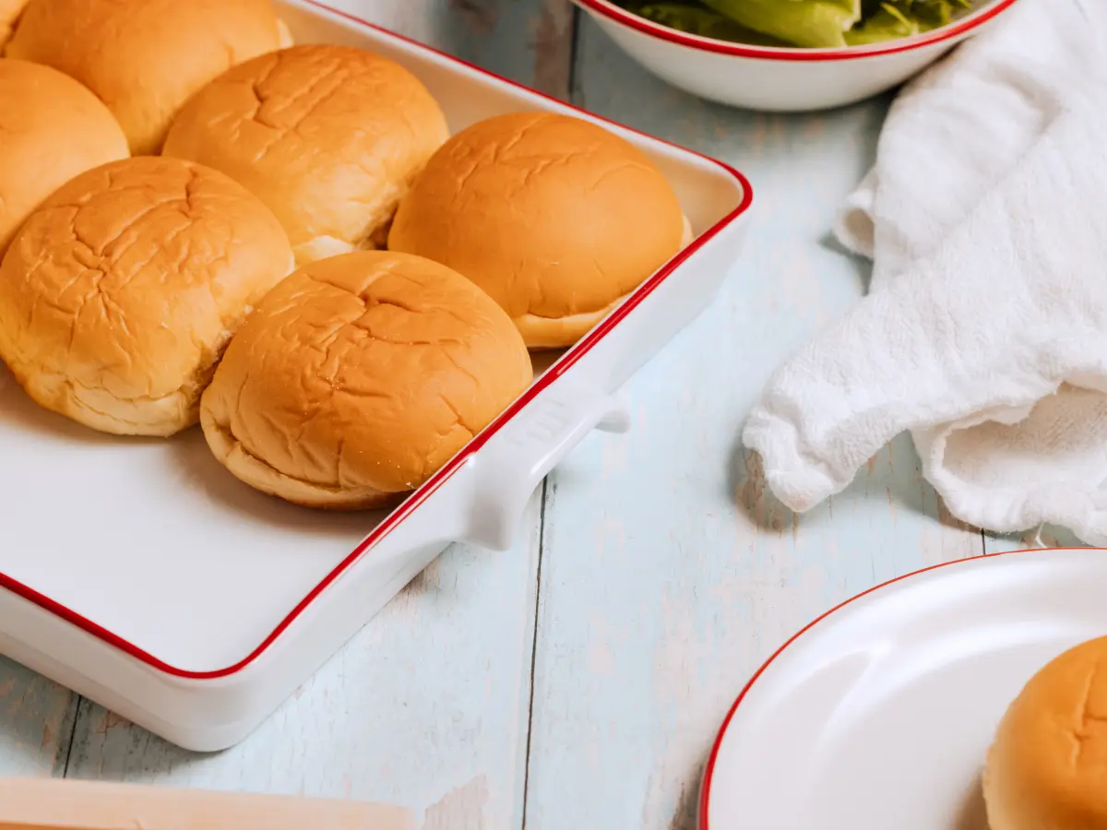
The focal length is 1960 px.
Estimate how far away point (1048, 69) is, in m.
0.759
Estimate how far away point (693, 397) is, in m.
0.675
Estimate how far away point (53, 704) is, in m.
0.580
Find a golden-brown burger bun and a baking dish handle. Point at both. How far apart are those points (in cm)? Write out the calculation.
Golden-brown burger bun: at (360, 381), depth ≈ 58.9 cm
Baking dish handle: at (532, 455), depth ≈ 58.5 cm
Difference across the image ≈ 5.6 cm
Depth difference = 58.9 − 58.5 = 0.4 cm
Distance = √(difference across the image² + depth difference²) = √(5.6² + 0.4²) = 5.6 cm
